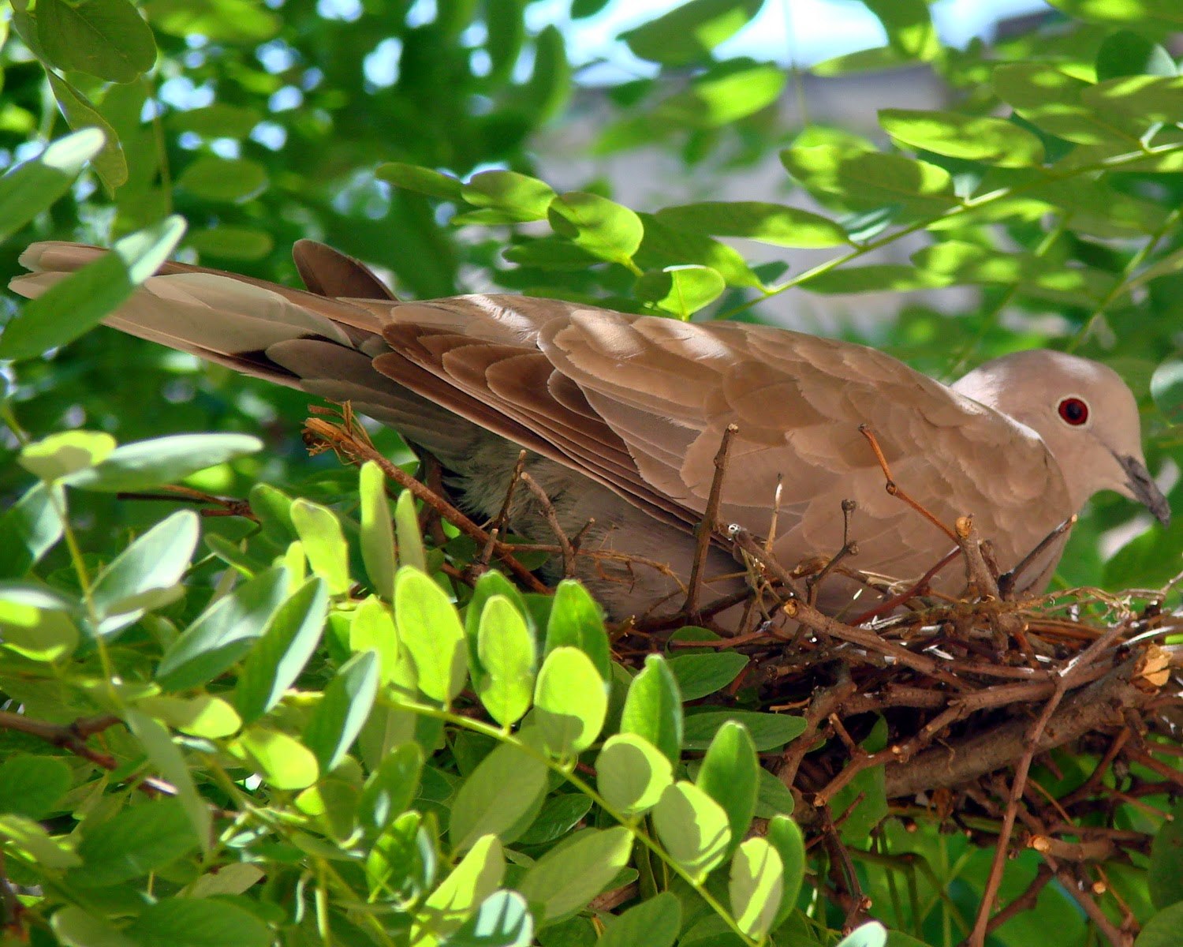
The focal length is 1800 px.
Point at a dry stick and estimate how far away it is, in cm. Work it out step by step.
Location: (1015, 735)
Edges: (887, 792), (1138, 686)
Size in pixels = sqrt((1138 - 887)^2 + (792 - 686)^2) = 272 px
Real size: about 6.6 cm
Distance = focal length * real size / size in pixels = 1800 * 6.6 / 272 = 43.7 cm
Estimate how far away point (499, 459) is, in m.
0.490
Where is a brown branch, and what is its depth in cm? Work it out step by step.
Location: (418, 492)
Edges: (309, 418), (550, 591)
Size in pixels = sqrt((550 - 309)^2 + (591 - 418)^2) = 297 px
Real size: about 7.1 cm
Distance = focal length * real size / size in pixels = 1800 * 7.1 / 297 = 43.0 cm
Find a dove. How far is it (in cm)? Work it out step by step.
Location: (673, 423)
Edges: (19, 290), (1162, 514)
Size in pixels = sqrt((1162 - 19)^2 + (514 - 290)^2) = 1165 px
Real size: about 31.4 cm
Distance = focal length * real size / size in pixels = 1800 * 31.4 / 1165 = 48.5 cm
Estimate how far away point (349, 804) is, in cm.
31.6
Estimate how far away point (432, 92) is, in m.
0.591
